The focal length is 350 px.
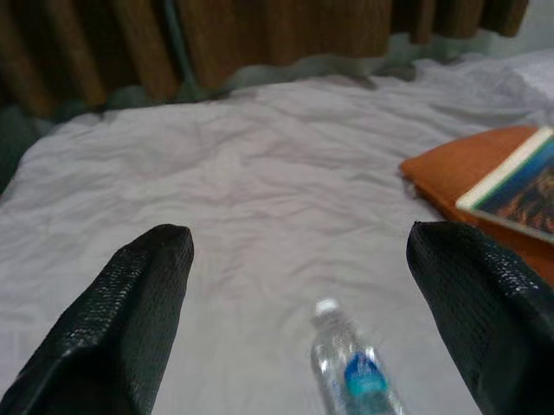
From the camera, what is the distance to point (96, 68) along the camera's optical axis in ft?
2.508

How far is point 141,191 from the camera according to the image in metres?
0.635

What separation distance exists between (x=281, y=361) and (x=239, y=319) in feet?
0.243

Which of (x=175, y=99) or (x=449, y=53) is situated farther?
(x=449, y=53)

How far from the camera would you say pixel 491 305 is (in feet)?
0.217

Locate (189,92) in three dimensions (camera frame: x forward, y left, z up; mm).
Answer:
(875, 229, 291)

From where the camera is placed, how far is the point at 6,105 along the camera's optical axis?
812 millimetres

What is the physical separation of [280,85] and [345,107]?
19.6 cm

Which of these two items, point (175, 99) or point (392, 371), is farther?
point (175, 99)

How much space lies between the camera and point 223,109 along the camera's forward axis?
2.766ft

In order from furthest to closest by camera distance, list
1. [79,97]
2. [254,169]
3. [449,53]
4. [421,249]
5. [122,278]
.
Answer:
[449,53], [79,97], [254,169], [421,249], [122,278]

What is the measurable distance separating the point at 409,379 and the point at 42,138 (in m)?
0.895

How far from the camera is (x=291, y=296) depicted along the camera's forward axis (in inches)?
17.33

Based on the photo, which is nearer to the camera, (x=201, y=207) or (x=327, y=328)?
(x=327, y=328)

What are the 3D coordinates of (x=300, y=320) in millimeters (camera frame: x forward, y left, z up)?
(411, -24, -132)

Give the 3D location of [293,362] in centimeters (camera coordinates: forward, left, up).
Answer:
(37.2, -1.4, -16.5)

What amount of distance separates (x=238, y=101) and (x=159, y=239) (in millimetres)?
835

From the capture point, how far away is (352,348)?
1.230 ft

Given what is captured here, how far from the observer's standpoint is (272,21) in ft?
2.708

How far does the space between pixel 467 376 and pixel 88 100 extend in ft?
2.946

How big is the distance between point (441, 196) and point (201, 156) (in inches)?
17.76

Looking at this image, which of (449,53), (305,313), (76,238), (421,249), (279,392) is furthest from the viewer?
(449,53)

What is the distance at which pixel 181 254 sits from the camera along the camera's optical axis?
0.311 ft
